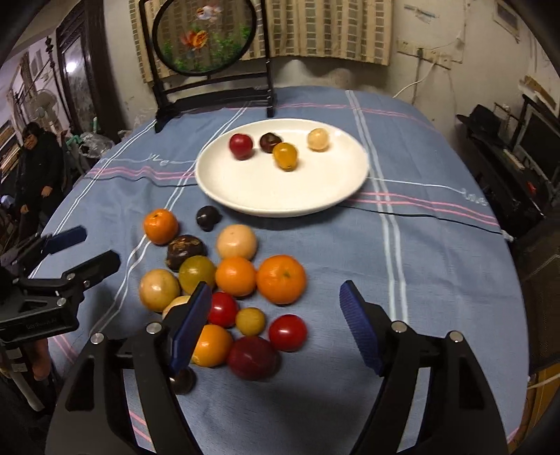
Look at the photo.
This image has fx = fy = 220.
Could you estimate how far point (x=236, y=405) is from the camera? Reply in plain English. Point (x=236, y=405) sits 0.133 m from the camera.
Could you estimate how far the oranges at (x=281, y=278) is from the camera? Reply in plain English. The oranges at (x=281, y=278) sits 0.180 m from the camera.
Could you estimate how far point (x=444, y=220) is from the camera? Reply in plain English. Point (x=444, y=220) sits 0.229 m from the camera.
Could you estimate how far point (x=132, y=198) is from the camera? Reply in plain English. Point (x=132, y=198) sits 0.302 m from the camera.
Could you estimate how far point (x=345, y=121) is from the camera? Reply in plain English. Point (x=345, y=121) sits 0.417 m from the camera.
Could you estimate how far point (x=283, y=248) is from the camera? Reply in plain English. Point (x=283, y=248) sits 0.236 m from the camera.
